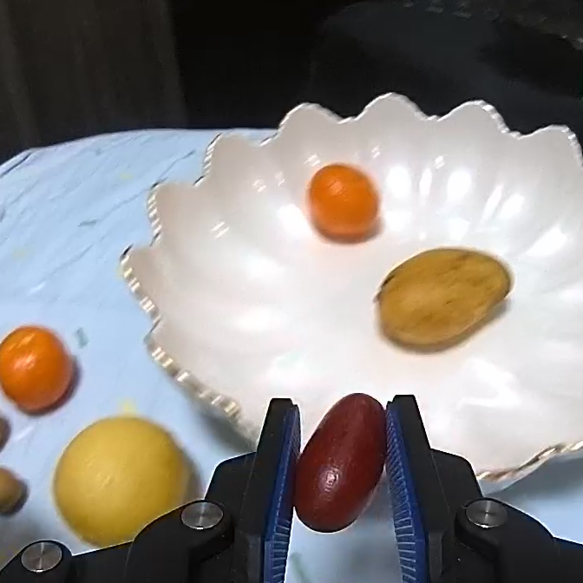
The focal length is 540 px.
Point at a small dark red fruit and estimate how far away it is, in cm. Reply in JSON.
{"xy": [338, 471], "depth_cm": 10.3}
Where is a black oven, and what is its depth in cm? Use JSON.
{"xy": [419, 22], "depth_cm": 47.2}
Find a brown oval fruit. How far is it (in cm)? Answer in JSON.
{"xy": [442, 298], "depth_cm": 25.1}
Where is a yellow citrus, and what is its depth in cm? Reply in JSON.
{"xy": [120, 480], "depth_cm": 17.4}
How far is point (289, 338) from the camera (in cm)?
27.8
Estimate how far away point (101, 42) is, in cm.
61.9
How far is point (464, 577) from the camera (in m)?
0.066
